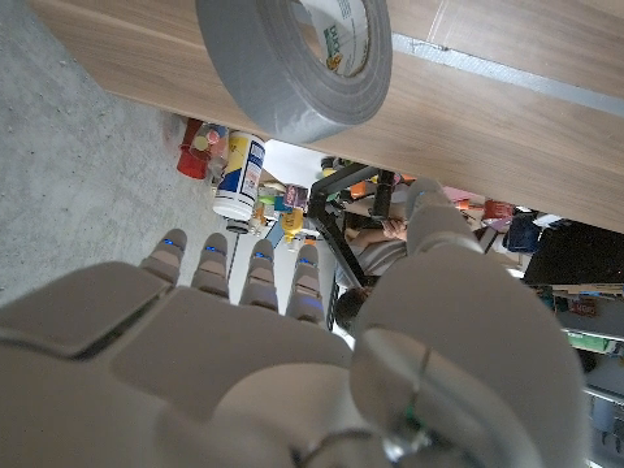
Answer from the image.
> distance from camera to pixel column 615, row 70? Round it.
26 centimeters or so.
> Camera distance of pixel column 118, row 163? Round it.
The camera is 58 centimeters from pixel column 118, row 163.
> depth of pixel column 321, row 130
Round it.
I'd estimate 20 centimeters.
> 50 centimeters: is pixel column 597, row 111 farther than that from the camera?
no
